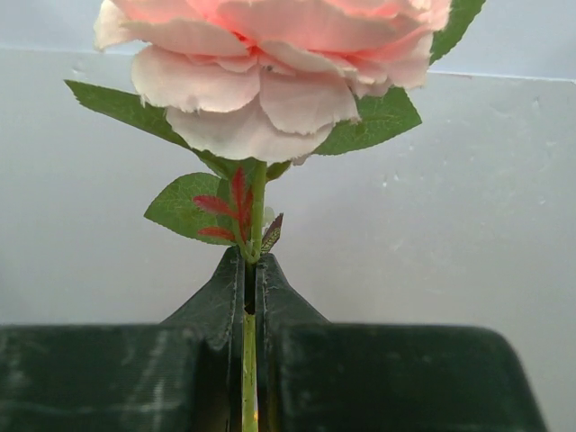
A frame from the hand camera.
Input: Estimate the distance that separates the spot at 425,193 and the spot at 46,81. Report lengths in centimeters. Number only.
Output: 49.8
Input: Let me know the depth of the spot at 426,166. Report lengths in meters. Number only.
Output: 0.436
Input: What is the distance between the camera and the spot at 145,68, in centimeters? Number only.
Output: 8.3
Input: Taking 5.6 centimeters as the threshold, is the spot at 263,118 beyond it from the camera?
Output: yes
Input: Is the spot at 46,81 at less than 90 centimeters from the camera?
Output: yes
